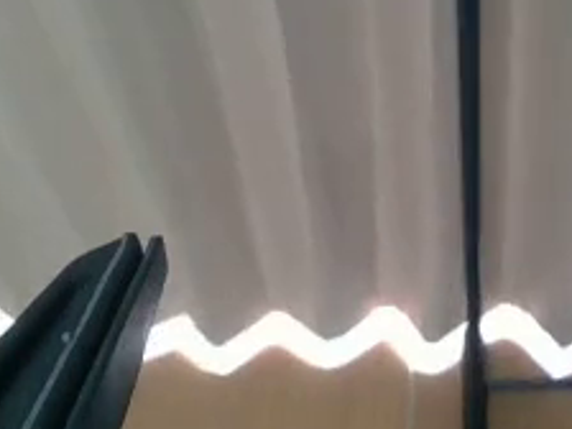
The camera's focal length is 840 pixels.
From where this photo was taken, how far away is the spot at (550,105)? 103.7 centimeters.
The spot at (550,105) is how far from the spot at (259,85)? 37.0 centimeters.
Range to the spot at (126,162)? 124.0 centimeters.
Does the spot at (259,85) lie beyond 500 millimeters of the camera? Yes.
